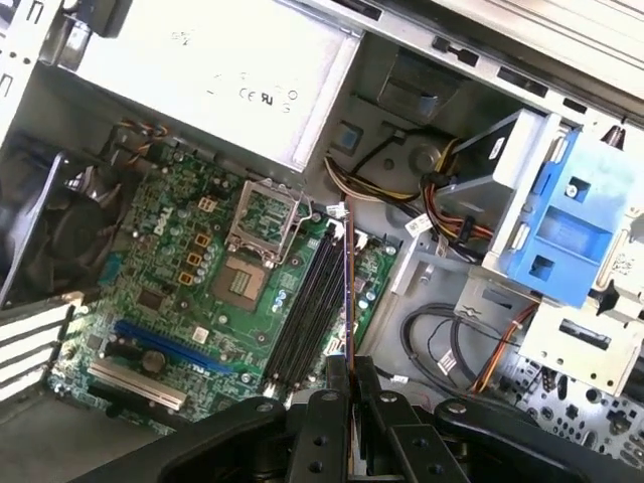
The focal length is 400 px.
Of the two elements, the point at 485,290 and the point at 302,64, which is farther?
the point at 485,290

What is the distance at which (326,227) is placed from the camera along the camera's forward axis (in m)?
0.351

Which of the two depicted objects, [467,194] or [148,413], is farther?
[148,413]

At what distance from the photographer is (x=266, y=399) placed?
111 millimetres

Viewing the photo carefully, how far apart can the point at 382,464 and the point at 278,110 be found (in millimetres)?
170

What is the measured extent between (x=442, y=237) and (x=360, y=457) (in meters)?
0.234

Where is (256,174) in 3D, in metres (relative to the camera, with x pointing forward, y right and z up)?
(0.354, -0.059, 0.063)

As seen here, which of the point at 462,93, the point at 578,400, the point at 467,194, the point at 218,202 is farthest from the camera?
the point at 218,202

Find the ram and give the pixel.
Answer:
(349,292)

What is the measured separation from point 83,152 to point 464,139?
283mm

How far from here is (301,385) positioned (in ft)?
1.170

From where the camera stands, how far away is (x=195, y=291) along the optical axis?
0.354 m

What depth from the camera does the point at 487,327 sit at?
311mm

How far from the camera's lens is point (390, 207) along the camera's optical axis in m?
0.363

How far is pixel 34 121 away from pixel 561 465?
26.3 centimetres

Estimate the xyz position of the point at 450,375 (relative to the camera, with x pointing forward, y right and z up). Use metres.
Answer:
(0.364, 0.117, -0.120)

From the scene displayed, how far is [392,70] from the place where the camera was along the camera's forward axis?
0.681ft

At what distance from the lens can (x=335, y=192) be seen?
0.361 m
